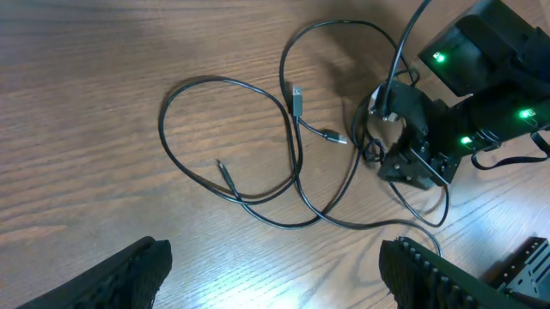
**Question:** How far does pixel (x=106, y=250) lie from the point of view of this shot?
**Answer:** 0.284 m

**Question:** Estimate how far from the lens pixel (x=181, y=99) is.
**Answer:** 0.330 m

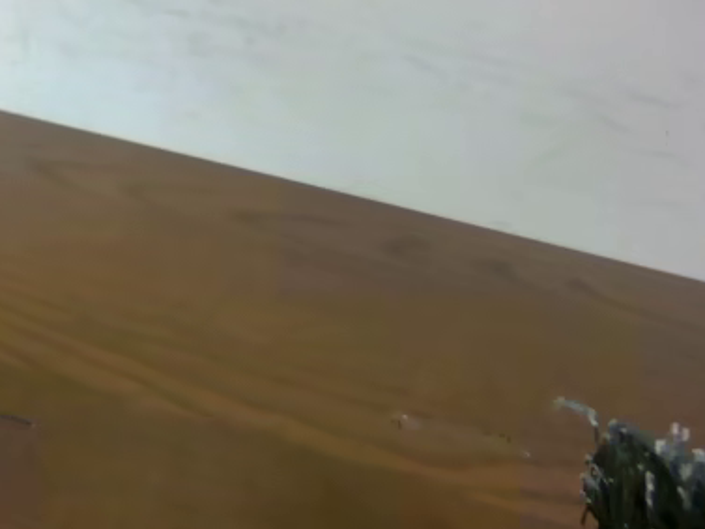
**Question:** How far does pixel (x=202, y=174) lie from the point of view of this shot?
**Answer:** 0.596 m

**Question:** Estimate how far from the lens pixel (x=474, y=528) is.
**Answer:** 0.309 m

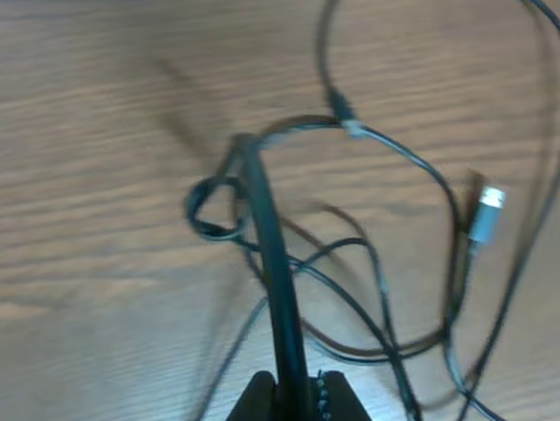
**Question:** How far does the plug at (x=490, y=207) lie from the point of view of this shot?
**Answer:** 0.338 m

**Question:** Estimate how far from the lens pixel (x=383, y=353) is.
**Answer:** 0.341 m

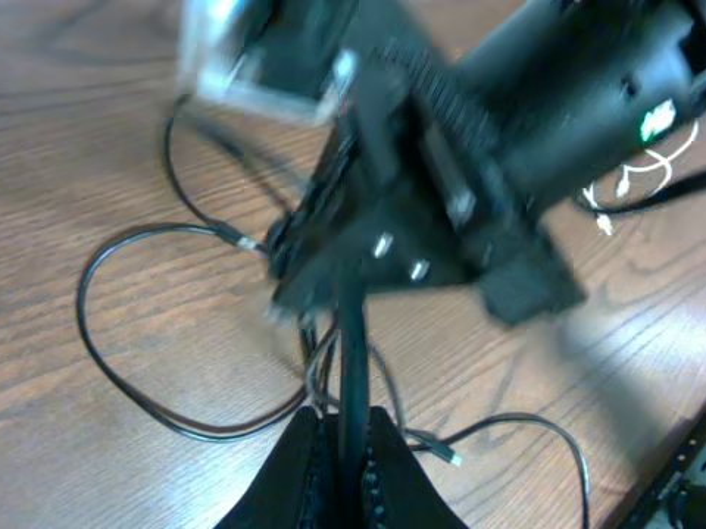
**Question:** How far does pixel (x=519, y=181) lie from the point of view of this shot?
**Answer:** 0.137 m

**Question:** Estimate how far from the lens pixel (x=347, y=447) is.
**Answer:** 0.078 m

